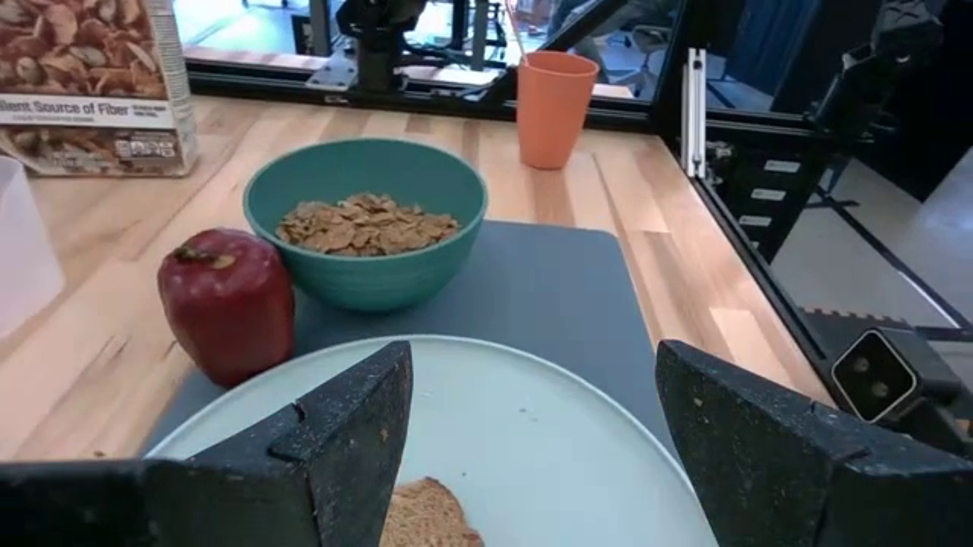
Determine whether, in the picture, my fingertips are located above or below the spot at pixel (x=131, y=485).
Above.
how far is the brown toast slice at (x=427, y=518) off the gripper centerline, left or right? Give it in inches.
1.5 in to the left.
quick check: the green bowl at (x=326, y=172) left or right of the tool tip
Left.
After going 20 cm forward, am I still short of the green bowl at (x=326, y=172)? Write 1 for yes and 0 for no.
1
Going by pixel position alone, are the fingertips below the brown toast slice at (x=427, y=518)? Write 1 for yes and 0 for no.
0.
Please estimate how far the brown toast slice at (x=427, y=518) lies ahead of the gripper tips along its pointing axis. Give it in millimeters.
Around 64 mm.
